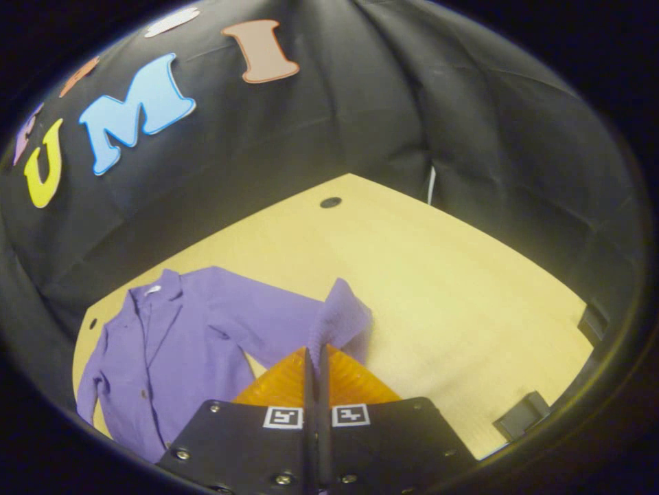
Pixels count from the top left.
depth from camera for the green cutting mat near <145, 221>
green cutting mat not visible
What depth does the camera see the black cloth wall near <423, 103> at?
approximately 45.5 centimetres
Where in the image do you see the light wooden table, and how far from the camera (in centimetres)?
<457, 289>, 25.8 centimetres
farther from camera: the spot at pixel <144, 337> than the spot at pixel <327, 410>?
yep
Distance from camera to the spot at pixel <362, 400>: does it exceed 4.9 centimetres?
yep
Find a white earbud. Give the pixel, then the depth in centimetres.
white earbud not visible
